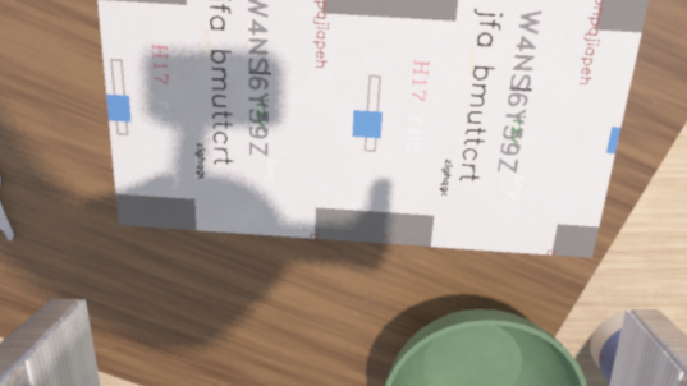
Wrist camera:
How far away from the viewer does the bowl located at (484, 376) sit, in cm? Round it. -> About 36cm from the camera.
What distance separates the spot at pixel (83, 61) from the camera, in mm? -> It's roughly 314mm from the lens.
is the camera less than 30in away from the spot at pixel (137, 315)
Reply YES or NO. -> YES
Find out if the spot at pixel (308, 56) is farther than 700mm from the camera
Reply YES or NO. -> NO
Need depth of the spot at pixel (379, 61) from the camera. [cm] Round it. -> 30cm.
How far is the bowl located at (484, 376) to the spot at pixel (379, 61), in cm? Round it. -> Estimated: 22cm.
